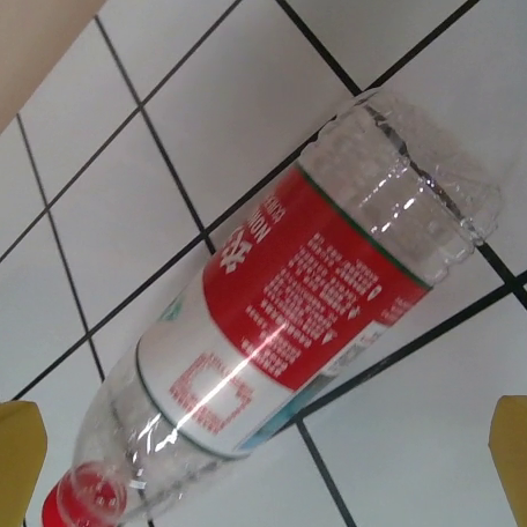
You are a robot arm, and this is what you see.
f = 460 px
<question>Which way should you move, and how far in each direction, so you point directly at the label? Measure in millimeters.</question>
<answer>11 millimetres to the right and 3 millimetres up.</answer>
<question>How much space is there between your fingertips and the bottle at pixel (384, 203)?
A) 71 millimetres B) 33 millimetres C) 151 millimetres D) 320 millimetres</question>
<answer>A)</answer>
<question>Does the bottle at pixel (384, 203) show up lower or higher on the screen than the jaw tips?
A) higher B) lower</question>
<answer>A)</answer>
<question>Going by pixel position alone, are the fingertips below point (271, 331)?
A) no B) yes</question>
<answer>B)</answer>
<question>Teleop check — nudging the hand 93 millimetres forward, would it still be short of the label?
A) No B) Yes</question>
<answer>A)</answer>
